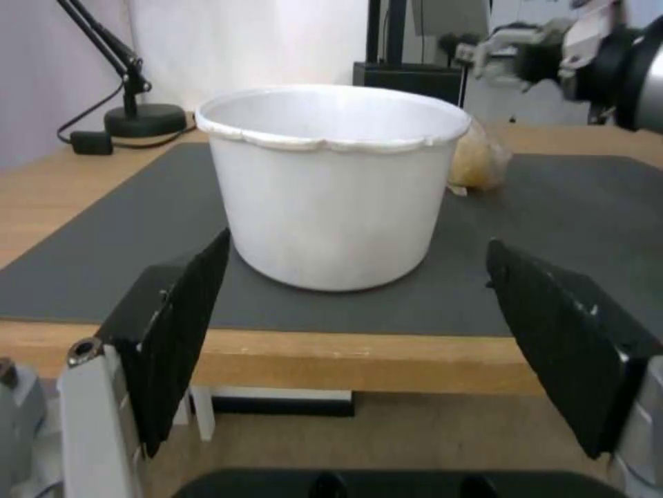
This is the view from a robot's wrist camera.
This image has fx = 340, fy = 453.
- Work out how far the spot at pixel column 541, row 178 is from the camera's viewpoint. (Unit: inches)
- Roughly 18.9 inches from the viewpoint.
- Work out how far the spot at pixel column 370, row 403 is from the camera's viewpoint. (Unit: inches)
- Roughly 48.7 inches from the viewpoint.
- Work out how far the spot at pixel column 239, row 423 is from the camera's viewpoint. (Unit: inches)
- Roughly 45.8 inches from the viewpoint.
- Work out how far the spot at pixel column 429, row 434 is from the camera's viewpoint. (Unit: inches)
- Roughly 45.3 inches from the viewpoint.
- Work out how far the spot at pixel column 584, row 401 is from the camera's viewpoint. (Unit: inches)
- Roughly 3.3 inches from the viewpoint.
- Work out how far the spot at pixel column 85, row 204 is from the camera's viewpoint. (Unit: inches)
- Roughly 15.2 inches from the viewpoint.
